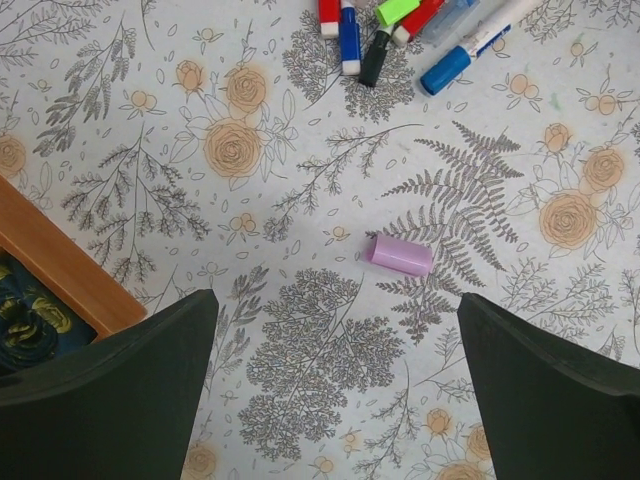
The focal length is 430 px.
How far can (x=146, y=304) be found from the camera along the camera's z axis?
12.62 inches

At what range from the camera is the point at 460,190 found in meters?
0.291

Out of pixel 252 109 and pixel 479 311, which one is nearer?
pixel 479 311

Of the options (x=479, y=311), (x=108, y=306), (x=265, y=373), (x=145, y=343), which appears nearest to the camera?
(x=145, y=343)

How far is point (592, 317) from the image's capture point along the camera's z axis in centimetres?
29.5

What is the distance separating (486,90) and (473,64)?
0.75 inches

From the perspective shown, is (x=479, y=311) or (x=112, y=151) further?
(x=112, y=151)

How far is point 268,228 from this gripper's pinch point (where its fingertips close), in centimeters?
16.5

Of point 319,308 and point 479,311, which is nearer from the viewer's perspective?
point 479,311

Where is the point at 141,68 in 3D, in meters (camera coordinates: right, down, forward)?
(-0.120, -0.116, 0.298)

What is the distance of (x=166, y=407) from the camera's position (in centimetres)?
11.0

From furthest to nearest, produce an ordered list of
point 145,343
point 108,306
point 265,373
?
point 265,373 → point 108,306 → point 145,343

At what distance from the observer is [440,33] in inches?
10.86

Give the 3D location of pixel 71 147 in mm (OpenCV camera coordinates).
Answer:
(-173, -64, 309)

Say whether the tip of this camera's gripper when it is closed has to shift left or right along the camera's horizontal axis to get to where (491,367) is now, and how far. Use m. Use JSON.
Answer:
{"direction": "right", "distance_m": 0.040}

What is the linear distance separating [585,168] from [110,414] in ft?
1.013

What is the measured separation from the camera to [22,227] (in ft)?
0.946

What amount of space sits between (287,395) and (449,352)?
12.4 centimetres

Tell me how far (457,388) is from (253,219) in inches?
7.61

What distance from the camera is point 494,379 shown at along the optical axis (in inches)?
4.43

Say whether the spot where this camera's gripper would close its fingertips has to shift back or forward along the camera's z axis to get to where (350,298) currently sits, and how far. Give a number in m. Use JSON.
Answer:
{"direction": "forward", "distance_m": 0.159}

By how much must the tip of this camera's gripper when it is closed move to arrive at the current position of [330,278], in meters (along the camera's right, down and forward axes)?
(0.001, 0.007, 0.158)

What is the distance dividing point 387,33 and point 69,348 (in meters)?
0.273

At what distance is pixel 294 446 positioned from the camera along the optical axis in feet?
1.073

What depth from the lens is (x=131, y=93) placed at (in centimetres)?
30.0

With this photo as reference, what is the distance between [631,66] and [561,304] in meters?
0.166

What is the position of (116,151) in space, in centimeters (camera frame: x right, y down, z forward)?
(-14.1, -6.1, 30.7)
